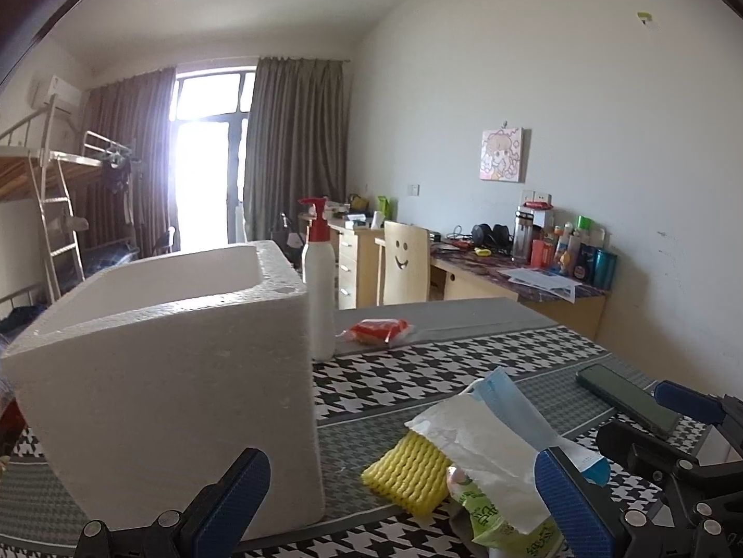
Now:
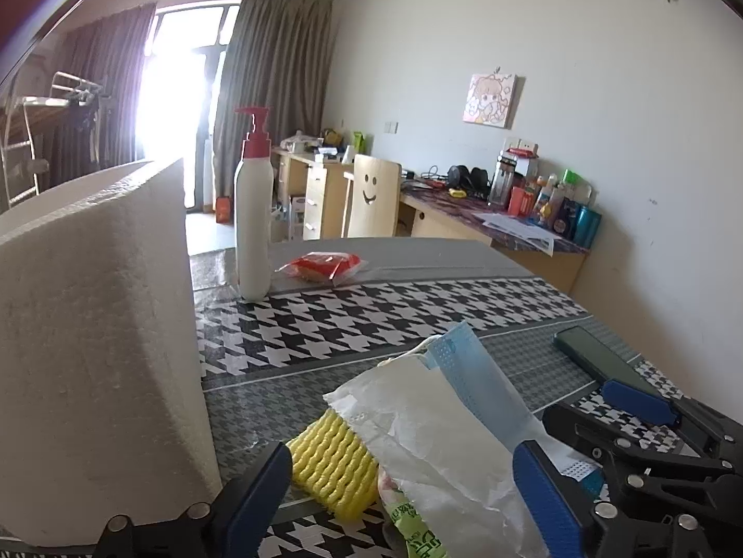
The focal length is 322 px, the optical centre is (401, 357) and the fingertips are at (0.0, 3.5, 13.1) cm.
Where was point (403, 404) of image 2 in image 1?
[462, 423]
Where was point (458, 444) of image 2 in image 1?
[502, 446]
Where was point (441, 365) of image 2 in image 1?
[485, 400]
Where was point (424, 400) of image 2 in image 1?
[477, 420]
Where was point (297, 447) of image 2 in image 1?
[380, 466]
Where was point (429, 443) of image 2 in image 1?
[482, 445]
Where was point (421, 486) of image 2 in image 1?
[479, 471]
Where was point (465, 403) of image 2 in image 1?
[504, 423]
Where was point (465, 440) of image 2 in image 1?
[507, 444]
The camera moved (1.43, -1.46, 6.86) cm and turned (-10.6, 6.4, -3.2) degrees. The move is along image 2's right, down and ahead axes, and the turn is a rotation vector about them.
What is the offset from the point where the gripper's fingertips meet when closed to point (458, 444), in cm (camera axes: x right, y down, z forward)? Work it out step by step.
Same point in image 1: (502, 446)
Lens distortion: small
With the camera's turn undone = (502, 446) rotated by (10.6, -6.4, 3.2) degrees = (458, 387)
Shift in y = 387 - 444 = -57 px
Pixels from centre = 387 - 357 = 30 px
Depth = (focal length * move down - pixels from centre * move ahead) / shift = (322 * (-1.46) - 30 * 6.86) / (-57) = (-470.12 - 205.8) / (-57) = -675.92 / (-57) = 11.9 cm
Right of the camera = (x - centre x) * depth / focal length = (458 - 401) * 11.9 / 322 = 2.1 cm
Down from the camera = (y - centre y) * depth / focal length = (444 - 357) * 11.9 / 322 = 3.2 cm
From the fingertips = (right, down, depth) - fingertips = (2.1, 3.2, 11.9) - (0.0, 3.5, 13.1) = (2.1, -0.3, -1.2) cm
Between the fingers? maybe
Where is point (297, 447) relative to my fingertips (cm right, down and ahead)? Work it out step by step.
Same point in image 1: (380, 466)
Lens distortion: too large to triangulate
Depth ≈ 17.5 cm
Right of the camera ≈ -6.0 cm
Down from the camera ≈ 5.2 cm
From the fingertips = (right, down, depth) - fingertips = (-6.0, 5.2, 17.5) - (0.0, 3.5, 13.1) = (-6.0, 1.7, 4.4) cm
Between the fingers? no
